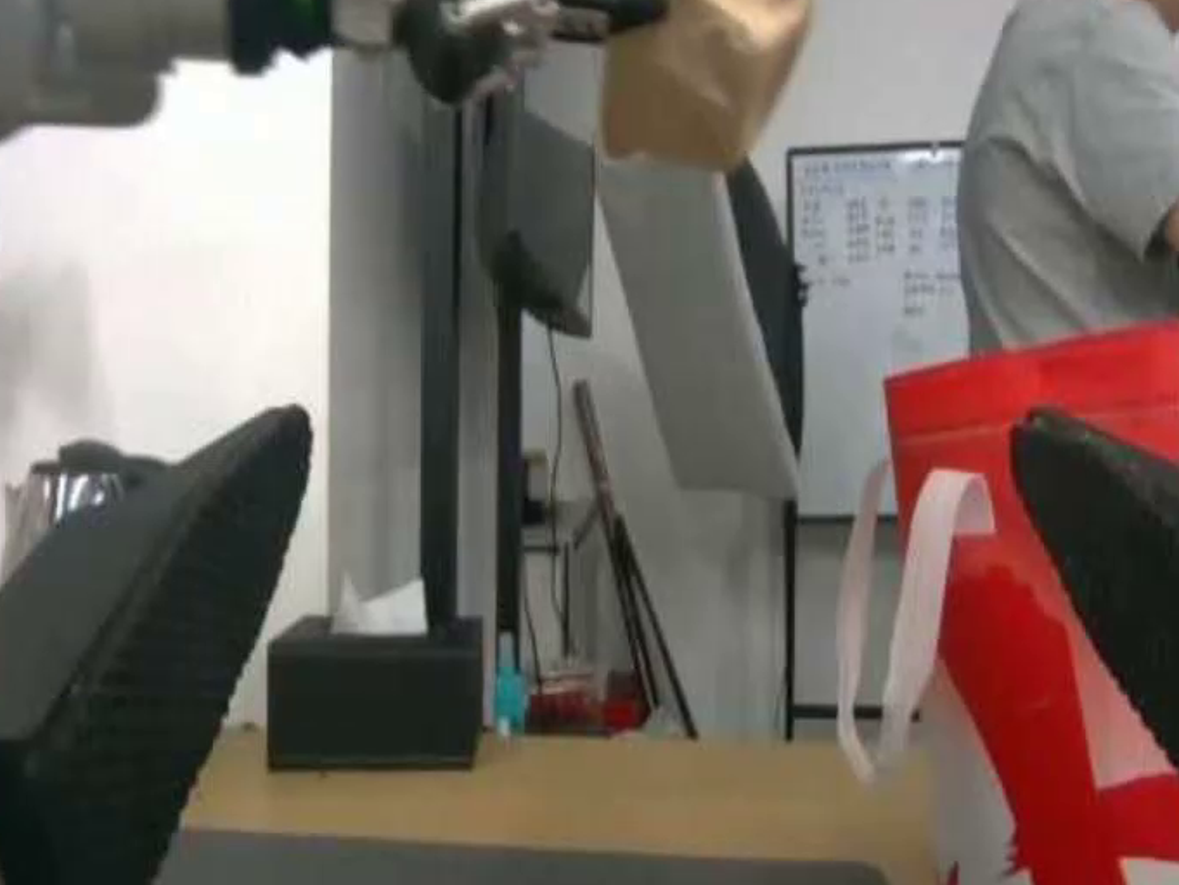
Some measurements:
The black tissue box — real length (cm)? Reply in plain English.
It comes to about 20.8 centimeters.
which of the black tissue box and the bag located at 1086,870 does the camera see from farther away
Reply in plain English.
The black tissue box is the farther one.
